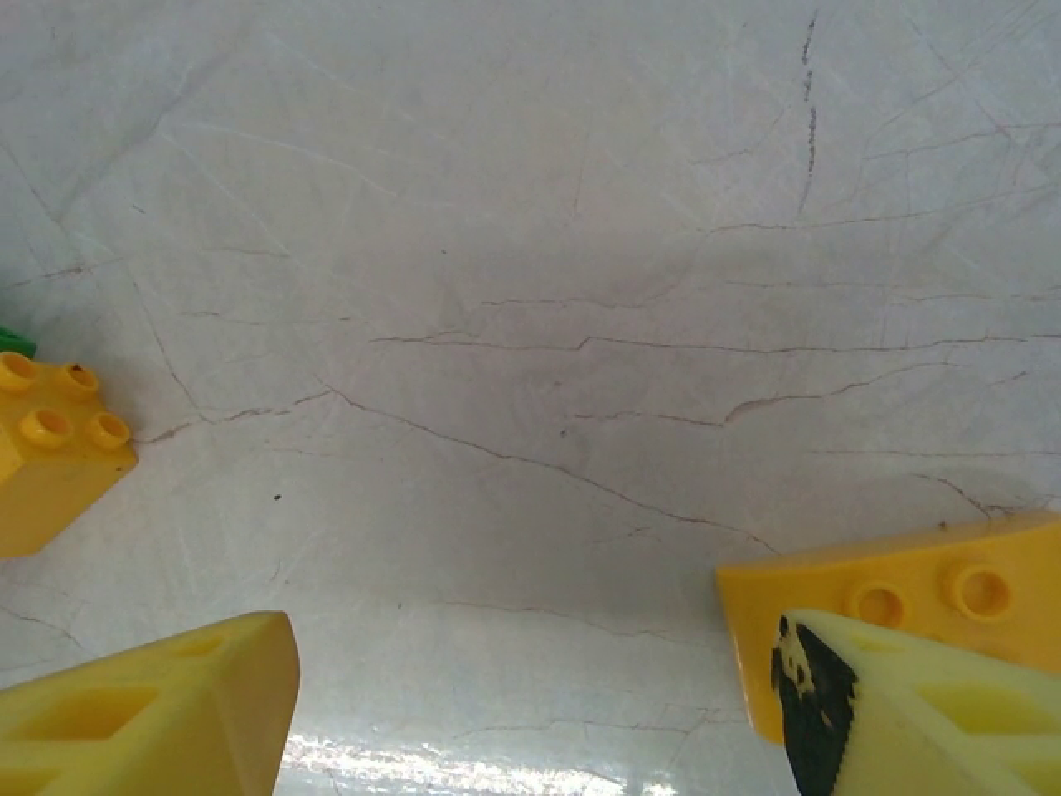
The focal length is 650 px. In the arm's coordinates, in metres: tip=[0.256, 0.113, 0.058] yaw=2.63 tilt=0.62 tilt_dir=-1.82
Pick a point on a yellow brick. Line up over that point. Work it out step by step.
Yellow brick: at (63, 446)
Spot straight below the gripper: (572, 594)
Gap right in the picture ≈ -0.111 m
Gap up in the picture ≈ 0.032 m
Picture right, in the arm's axes = (cos(yaw), sin(yaw)) = (cos(2.63), sin(2.63)) = (-0.872, 0.490)
Picture up, in the arm's axes = (-sin(yaw), cos(yaw)) = (-0.490, -0.872)
Move = gap right · picture right + gap up · picture up = -0.111 · (-0.872, 0.490) + 0.032 · (-0.490, -0.872) = (0.081, -0.082) m
Goal = tip + move = (0.256, 0.113) + (0.081, -0.082) = (0.337, 0.031) m
Distance to move = √(0.081² + (-0.082)²) = 0.115 m
Already lined up (within 0.02 m)? 0.115 ≥ 0.02, so no
